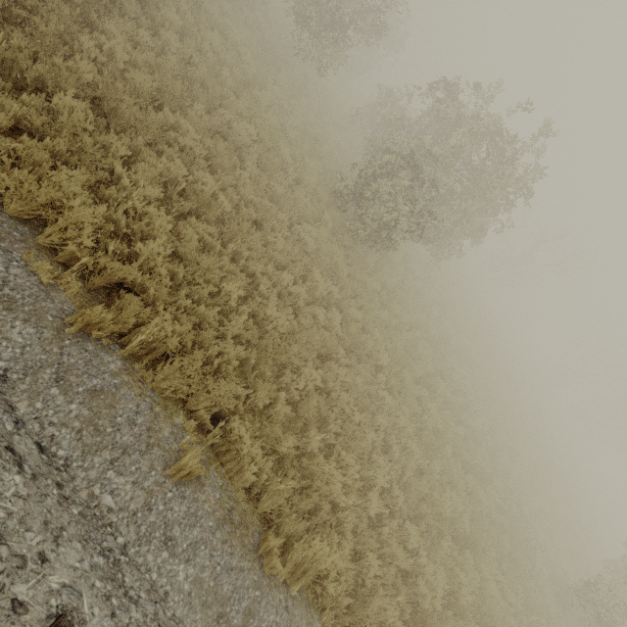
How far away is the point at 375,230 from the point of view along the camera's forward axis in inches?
440

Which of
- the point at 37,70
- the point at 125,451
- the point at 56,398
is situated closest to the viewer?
the point at 56,398

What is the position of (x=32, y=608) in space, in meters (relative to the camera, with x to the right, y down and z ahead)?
(-2.09, 2.20, 2.33)

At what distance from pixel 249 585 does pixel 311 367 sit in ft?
11.9

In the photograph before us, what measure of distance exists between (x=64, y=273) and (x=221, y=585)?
13.2 feet

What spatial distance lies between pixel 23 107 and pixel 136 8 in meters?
5.70

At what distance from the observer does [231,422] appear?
15.5 ft

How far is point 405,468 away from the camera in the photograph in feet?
25.7

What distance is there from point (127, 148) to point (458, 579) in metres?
11.3

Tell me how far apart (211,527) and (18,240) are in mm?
3943

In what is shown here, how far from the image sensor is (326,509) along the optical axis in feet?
17.3

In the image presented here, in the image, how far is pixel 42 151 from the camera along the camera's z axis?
4332 millimetres

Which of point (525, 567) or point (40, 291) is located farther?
point (525, 567)

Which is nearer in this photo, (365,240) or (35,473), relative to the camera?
(35,473)

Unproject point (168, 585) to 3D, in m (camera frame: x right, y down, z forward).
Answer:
(-1.44, 2.70, 3.11)

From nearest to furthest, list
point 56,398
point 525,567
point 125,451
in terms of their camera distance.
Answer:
point 56,398 → point 125,451 → point 525,567

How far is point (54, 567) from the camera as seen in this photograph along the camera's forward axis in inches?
98.8

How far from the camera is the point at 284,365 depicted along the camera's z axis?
6234 mm

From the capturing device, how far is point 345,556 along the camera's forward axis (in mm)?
5078

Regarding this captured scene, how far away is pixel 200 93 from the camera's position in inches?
305

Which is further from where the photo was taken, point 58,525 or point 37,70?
point 37,70

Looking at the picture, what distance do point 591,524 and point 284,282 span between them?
1197 inches

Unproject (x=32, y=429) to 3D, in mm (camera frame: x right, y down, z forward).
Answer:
(-2578, 1066, 2879)
